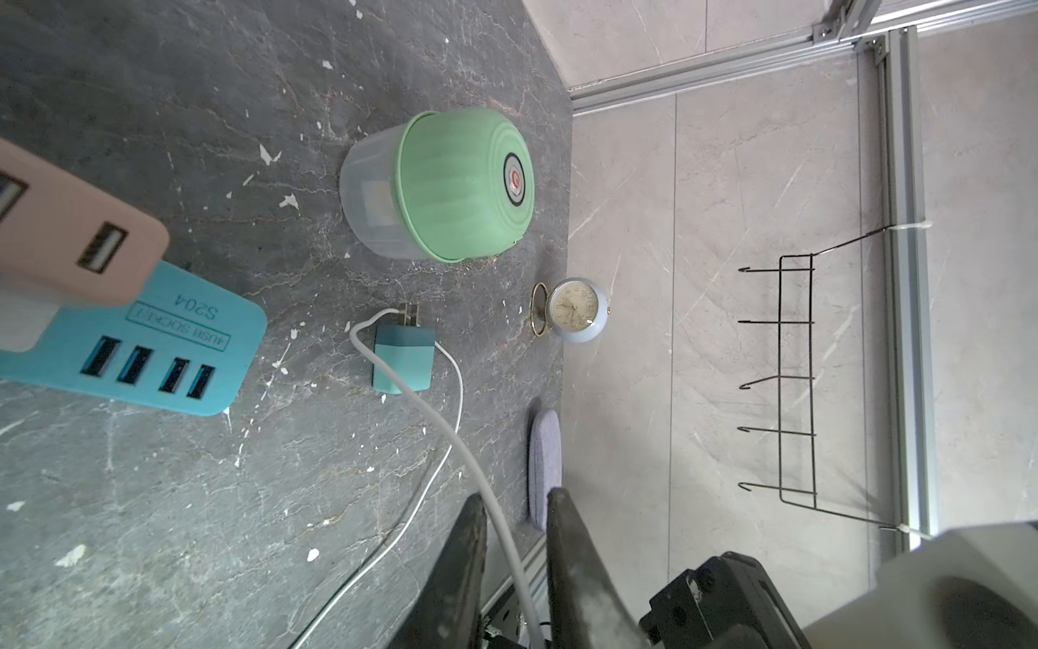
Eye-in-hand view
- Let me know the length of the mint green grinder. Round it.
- 0.12 m
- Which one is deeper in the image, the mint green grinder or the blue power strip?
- the mint green grinder
